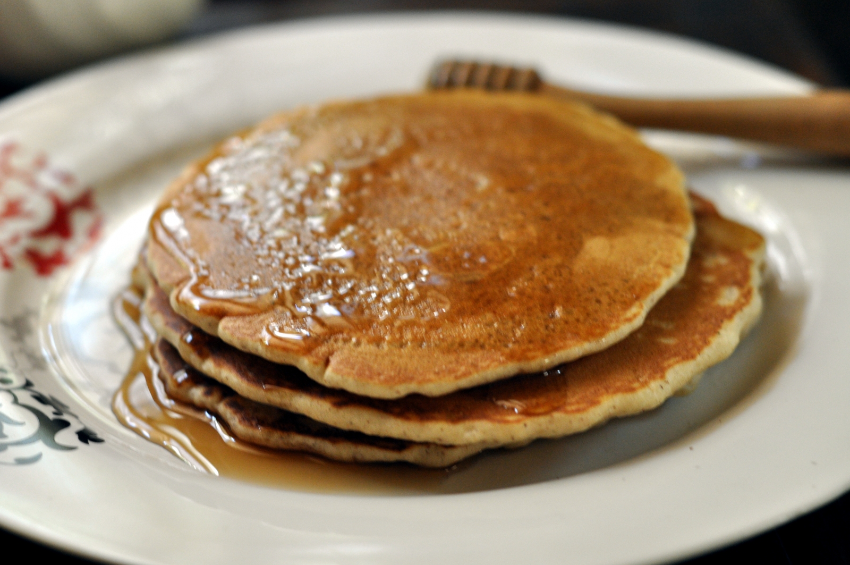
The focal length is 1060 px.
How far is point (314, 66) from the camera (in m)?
0.355
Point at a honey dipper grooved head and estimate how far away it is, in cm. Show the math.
Pixel: (483, 76)
Edges: (431, 74), (542, 81)
Size in pixels = sqrt((542 - 431)^2 + (81 - 74)^2) = 111 px
Real size ≈ 3.3 cm
Depth = focal length * real size / size in pixels = 1060 * 3.3 / 111 = 31.5 cm
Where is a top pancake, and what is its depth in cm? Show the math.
Pixel: (423, 241)
Edges: (147, 258), (691, 224)
Size in pixels = sqrt((691 - 147)^2 + (258 - 224)^2) = 545 px
Real size ≈ 12.3 cm
Depth = focal length * real size / size in pixels = 1060 * 12.3 / 545 = 23.9 cm
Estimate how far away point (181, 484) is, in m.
0.204
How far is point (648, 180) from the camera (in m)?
0.259
